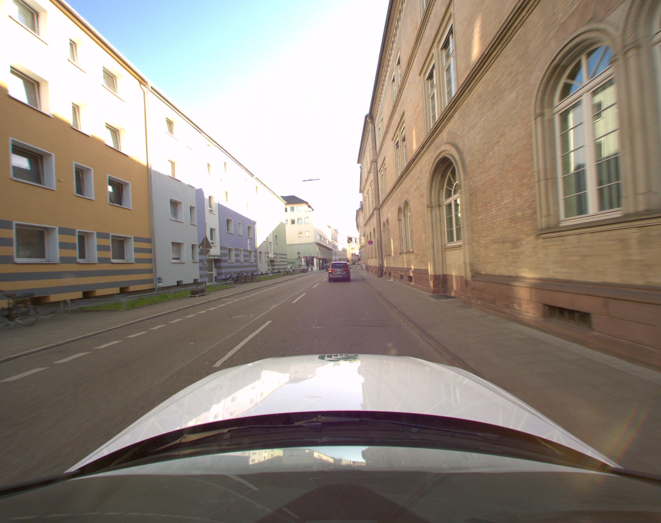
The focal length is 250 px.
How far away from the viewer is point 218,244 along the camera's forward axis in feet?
69.5

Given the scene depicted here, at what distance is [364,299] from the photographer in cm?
995

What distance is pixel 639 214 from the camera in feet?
9.60

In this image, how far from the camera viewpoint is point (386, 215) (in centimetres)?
1876

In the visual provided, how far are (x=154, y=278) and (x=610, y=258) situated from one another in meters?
17.8

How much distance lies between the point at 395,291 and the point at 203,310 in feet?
26.1

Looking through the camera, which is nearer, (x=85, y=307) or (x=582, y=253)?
(x=582, y=253)

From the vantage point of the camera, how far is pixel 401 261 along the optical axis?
14.9m

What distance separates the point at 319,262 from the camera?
62.8 m

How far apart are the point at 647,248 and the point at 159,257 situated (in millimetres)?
18341

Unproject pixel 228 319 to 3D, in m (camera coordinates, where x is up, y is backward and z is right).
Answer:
(-1.68, -7.14, -3.08)

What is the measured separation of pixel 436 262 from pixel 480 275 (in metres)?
3.28

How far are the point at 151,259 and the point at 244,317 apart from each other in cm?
1046

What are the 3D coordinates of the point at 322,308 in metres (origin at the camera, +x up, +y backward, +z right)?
(-1.58, -8.23, -0.41)

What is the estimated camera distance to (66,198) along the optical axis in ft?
32.2

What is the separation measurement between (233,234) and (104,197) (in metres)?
12.5

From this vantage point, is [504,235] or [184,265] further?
[184,265]

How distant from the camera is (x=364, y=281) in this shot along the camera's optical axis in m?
19.6

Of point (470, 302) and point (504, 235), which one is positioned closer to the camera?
point (504, 235)

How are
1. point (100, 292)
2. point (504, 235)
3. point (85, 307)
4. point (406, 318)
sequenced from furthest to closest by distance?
1. point (100, 292)
2. point (85, 307)
3. point (406, 318)
4. point (504, 235)

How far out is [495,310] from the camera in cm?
571

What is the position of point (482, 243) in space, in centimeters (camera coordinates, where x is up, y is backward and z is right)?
(42, -631, 377)

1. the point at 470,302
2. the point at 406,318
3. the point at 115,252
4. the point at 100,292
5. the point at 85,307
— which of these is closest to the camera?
the point at 406,318
